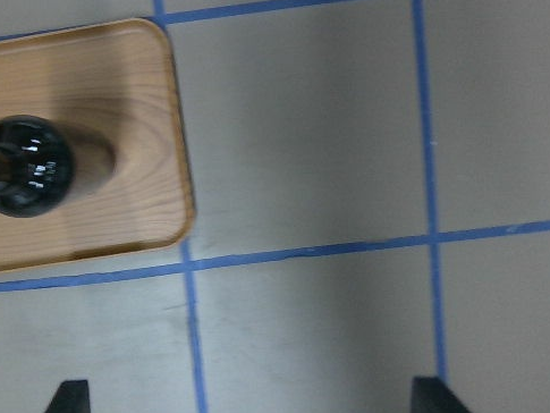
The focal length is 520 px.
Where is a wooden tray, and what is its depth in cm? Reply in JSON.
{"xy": [103, 77], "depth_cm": 50.9}
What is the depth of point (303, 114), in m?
0.51
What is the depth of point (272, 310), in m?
0.52
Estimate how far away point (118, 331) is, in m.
0.53
